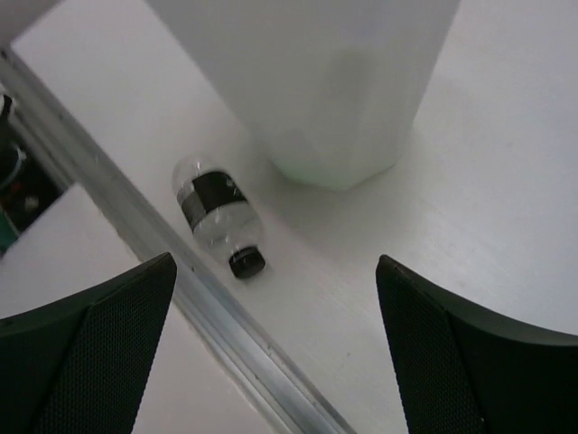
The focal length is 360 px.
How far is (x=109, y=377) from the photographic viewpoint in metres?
0.10

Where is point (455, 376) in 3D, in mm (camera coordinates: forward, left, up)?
(78, -37, -34)

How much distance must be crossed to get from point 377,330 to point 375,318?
10 mm

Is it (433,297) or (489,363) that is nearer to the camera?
(489,363)

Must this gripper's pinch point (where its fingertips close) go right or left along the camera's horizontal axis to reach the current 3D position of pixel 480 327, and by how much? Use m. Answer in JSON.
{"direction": "right", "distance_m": 0.047}

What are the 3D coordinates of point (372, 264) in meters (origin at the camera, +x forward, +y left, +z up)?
(0.333, -0.078, -0.039)

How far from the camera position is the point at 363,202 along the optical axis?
0.36m

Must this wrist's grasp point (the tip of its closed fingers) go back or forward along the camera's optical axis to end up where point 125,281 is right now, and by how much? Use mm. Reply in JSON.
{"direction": "back", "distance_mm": 39}

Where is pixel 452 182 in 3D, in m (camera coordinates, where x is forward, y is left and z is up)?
(0.342, -0.158, 0.039)

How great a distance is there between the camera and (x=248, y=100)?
0.23 meters

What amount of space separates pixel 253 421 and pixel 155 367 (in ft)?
0.36

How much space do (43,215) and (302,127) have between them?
37.5 centimetres

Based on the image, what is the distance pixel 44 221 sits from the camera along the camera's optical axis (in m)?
0.43

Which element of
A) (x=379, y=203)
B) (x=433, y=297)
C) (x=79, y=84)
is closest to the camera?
(x=433, y=297)

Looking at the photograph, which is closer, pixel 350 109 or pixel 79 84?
pixel 350 109

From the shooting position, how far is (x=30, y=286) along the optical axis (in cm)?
40.6

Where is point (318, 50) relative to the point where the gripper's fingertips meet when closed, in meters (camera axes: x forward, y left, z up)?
(0.024, -0.021, 0.102)

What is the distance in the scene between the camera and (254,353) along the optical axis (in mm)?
331

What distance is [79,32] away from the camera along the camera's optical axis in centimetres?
55.6

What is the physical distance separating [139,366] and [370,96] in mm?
188

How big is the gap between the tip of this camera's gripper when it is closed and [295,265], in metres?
0.20

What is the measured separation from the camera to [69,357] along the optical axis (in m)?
0.08

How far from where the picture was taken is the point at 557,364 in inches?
1.91

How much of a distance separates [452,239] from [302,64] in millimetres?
223

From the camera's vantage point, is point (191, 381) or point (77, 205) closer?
point (191, 381)

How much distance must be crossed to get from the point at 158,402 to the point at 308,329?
158 millimetres

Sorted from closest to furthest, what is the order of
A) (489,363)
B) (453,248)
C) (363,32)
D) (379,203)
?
(489,363) → (363,32) → (453,248) → (379,203)
